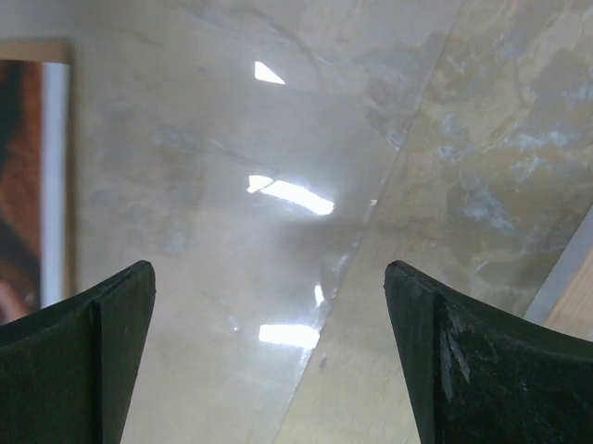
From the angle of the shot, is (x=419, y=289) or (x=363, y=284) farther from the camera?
(x=363, y=284)

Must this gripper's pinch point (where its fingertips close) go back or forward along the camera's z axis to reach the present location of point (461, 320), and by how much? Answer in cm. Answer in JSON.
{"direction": "back", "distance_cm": 5.7}

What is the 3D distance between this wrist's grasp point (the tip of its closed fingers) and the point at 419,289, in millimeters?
55

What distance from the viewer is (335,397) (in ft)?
0.683

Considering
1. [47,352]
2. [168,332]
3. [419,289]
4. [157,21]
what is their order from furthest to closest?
[168,332], [157,21], [419,289], [47,352]

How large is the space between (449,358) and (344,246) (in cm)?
10.2

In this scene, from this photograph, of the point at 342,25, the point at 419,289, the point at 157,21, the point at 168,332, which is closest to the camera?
the point at 419,289

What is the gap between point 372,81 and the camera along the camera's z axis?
18.3cm

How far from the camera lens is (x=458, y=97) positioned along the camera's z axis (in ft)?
0.566

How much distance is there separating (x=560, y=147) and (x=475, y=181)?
1.28 inches

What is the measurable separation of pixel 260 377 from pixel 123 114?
0.556ft

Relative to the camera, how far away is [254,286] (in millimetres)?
215

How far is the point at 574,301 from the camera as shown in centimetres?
16.9

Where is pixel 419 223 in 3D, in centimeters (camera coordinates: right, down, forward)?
(5.5, 0.1, 18.4)

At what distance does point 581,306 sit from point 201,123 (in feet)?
0.634

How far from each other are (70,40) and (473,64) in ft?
0.728

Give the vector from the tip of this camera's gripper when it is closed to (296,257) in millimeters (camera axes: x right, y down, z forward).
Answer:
(10, 0, 56)

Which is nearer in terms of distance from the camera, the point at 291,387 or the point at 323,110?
the point at 323,110

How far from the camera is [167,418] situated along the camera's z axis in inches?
9.72

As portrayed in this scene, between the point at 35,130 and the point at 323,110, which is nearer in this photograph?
the point at 323,110

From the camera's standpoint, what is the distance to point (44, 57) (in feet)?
0.794

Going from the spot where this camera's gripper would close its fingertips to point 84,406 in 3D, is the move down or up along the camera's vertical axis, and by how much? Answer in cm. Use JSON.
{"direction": "down", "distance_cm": 2.6}

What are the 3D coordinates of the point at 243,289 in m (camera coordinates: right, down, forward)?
(-0.029, 0.037, 0.217)

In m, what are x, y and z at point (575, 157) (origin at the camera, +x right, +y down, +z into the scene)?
(0.109, -0.025, 0.162)

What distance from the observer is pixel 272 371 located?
218mm

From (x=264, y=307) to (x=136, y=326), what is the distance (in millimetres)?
96

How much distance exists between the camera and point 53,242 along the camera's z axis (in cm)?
25.8
